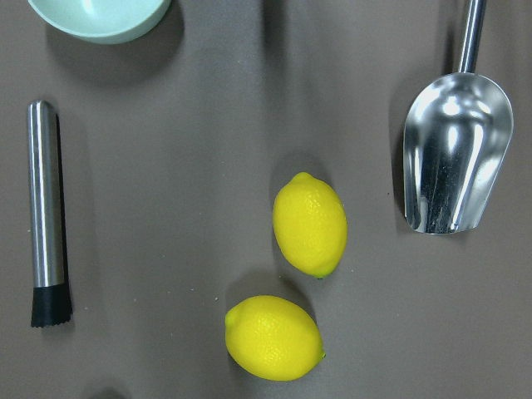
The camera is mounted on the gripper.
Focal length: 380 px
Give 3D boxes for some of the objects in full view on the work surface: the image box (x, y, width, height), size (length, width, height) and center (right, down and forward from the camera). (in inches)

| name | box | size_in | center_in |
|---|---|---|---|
| yellow lemon | [225, 295, 100, 86] | [3.2, 2.5, 2.3] | [0.2, 4.6, 13.4] |
| metal muddler | [27, 100, 45, 227] | [8.0, 1.0, 1.0] | [-7.9, 0.4, 14.0] |

